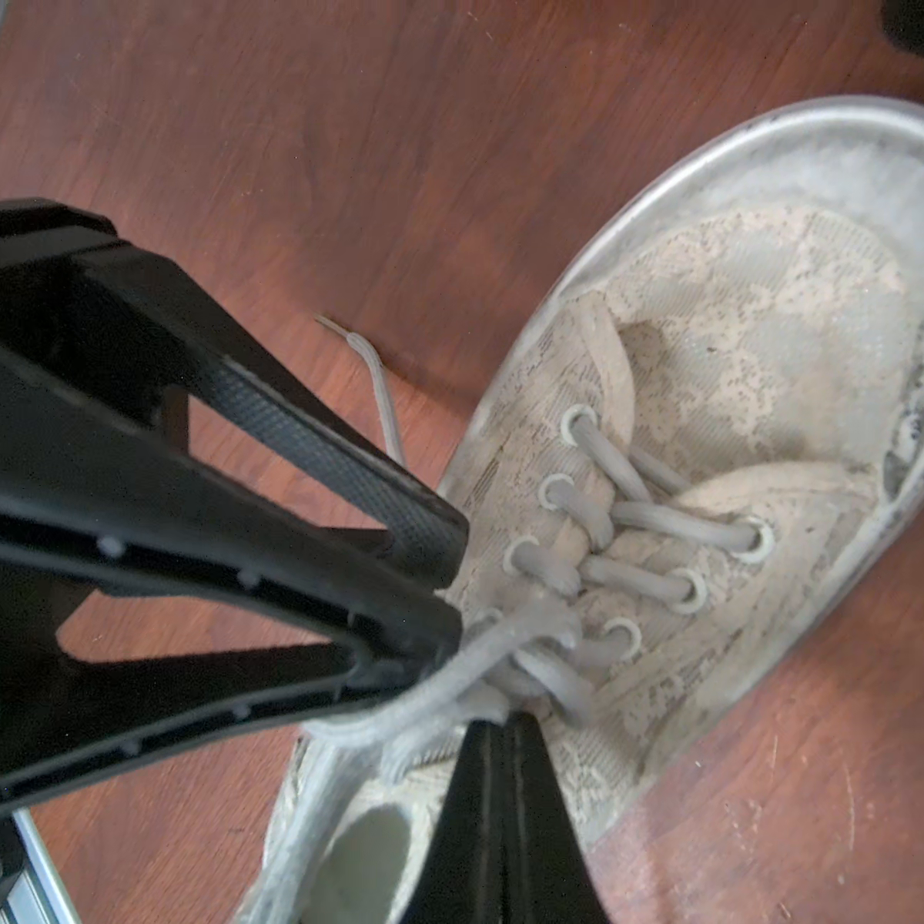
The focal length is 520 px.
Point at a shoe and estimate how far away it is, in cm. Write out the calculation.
Location: (727, 415)
Edges: (469, 425), (782, 657)
Size in the image = √((782 - 469)² + (657 - 425)²) = 390 px
True size ≈ 8.2 cm
Depth = focal length · true size / size in the image = 520 · 8.2 / 390 = 10.9 cm
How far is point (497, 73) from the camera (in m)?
0.18
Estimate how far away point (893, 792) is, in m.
0.13
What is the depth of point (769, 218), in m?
0.10
